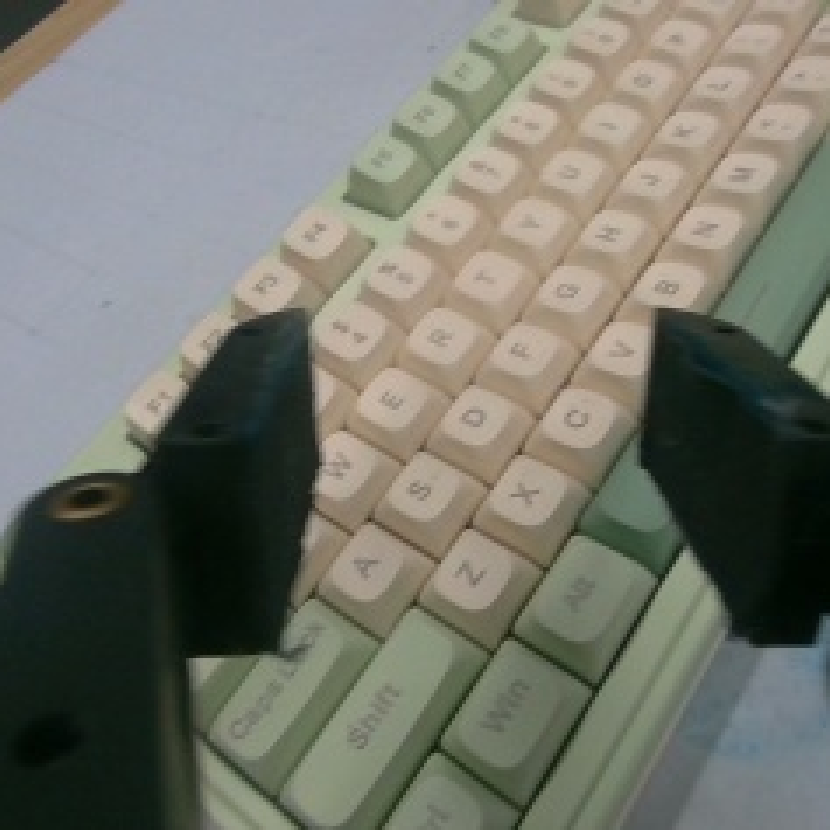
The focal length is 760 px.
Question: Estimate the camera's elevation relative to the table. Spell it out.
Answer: Sixteen centimetres

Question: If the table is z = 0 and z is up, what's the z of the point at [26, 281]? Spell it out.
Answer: Zero centimetres

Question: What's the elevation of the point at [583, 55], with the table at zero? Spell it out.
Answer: Three centimetres

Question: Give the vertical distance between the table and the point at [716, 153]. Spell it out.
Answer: Three centimetres

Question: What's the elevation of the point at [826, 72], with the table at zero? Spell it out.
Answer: Three centimetres

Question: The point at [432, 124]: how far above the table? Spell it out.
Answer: Four centimetres

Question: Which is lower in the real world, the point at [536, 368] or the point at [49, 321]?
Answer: The point at [49, 321]

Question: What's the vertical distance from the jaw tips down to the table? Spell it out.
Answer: Seven centimetres

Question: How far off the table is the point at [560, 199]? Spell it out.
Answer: Three centimetres

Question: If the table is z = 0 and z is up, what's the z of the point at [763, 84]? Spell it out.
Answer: Three centimetres

